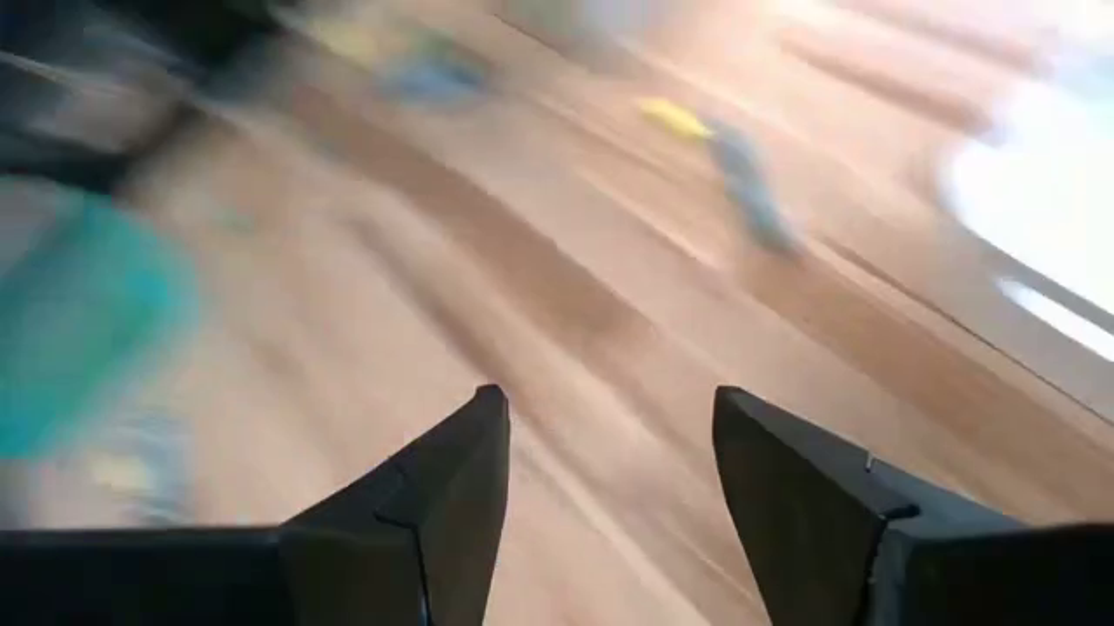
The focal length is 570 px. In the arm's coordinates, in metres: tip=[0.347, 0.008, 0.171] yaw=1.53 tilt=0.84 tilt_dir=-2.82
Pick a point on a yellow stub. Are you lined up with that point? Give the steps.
Yellow stub: at (658, 110)
Going straight down, the gripper lands at: (732, 494)
Error right in the image ~ -0.020 m
Error up in the image ~ 0.233 m
Image right, in the arm's axes = (cos(yaw), sin(yaw)) = (cos(1.53), sin(1.53)) = (0.041, 0.999)
Image up, in the arm's axes = (-sin(yaw), cos(yaw)) = (-0.999, 0.041)
Move = error right * image right + error up * image up = -0.020 * (0.041, 0.999) + 0.233 * (-0.999, 0.041) = (-0.234, -0.010) m
New position = tip + move = (0.347, 0.008) + (-0.234, -0.010) = (0.113, -0.002) m
Distance to move = sqrt((-0.234)**2 + (-0.010)**2) = 0.234 m
Lined up (within 0.02 m)? 0.234 >= 0.02, so no
